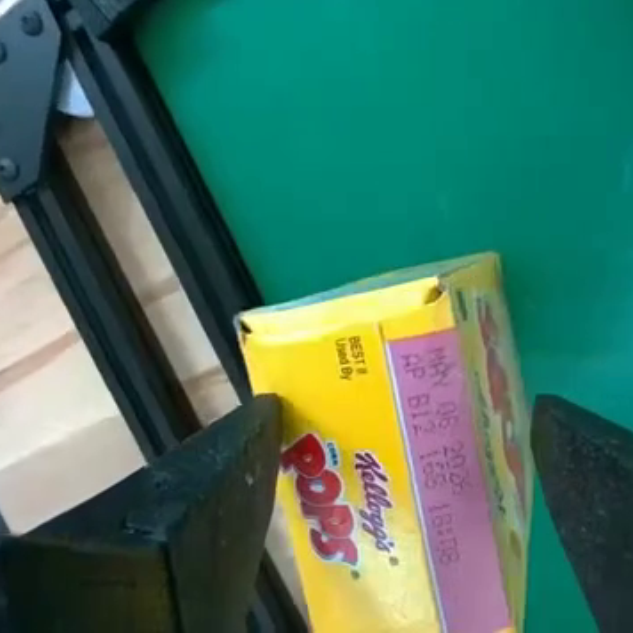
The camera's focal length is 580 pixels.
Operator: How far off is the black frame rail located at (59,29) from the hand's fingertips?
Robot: ~21.3cm.
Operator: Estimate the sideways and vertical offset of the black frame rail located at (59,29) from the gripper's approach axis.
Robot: 12.6cm to the left, 8.5cm up.
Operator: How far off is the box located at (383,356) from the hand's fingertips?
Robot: ~1.6cm.
